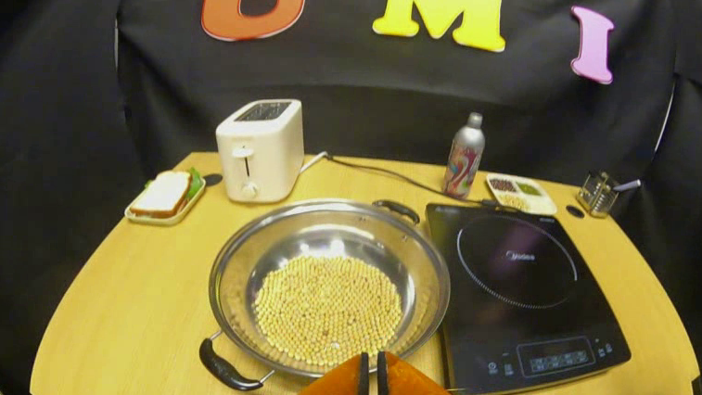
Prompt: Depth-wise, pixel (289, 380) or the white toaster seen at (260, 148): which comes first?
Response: Pixel (289, 380)

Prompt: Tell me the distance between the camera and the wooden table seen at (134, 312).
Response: 285 millimeters

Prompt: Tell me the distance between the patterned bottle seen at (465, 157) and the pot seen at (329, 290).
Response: 350 millimeters

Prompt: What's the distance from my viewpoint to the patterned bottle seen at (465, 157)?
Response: 499 millimeters

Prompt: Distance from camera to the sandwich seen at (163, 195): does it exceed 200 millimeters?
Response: Yes

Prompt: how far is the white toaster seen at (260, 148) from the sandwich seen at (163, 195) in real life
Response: 208 millimeters

